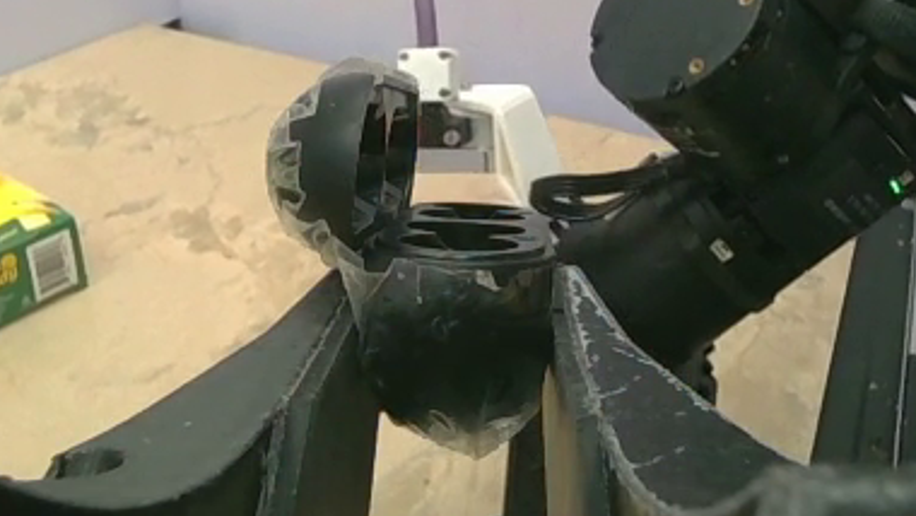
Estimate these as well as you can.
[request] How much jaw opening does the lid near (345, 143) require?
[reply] 2.0 cm
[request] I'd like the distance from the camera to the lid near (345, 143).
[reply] 11.2 cm
